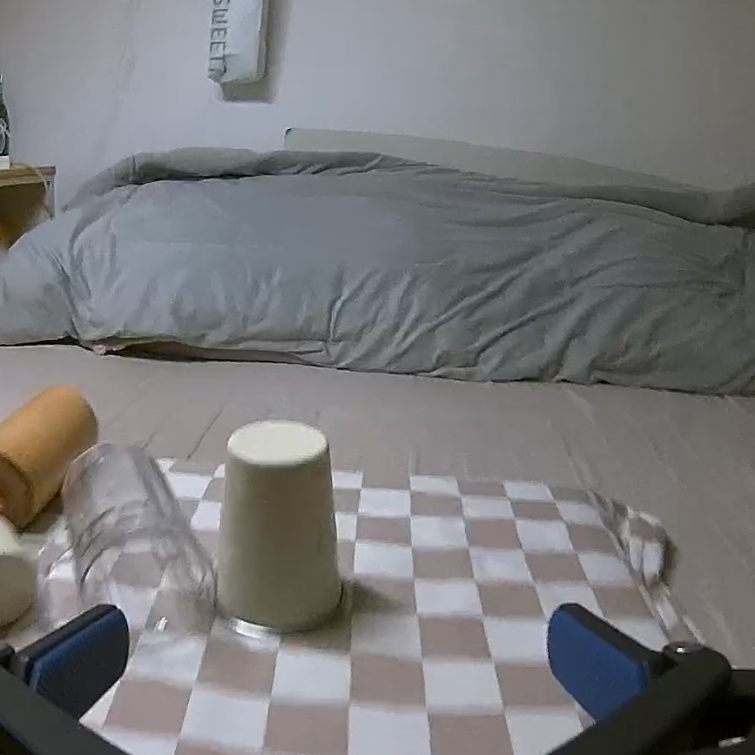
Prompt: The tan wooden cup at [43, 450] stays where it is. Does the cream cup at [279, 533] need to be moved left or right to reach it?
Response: left

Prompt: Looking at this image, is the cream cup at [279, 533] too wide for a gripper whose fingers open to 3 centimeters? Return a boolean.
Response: true

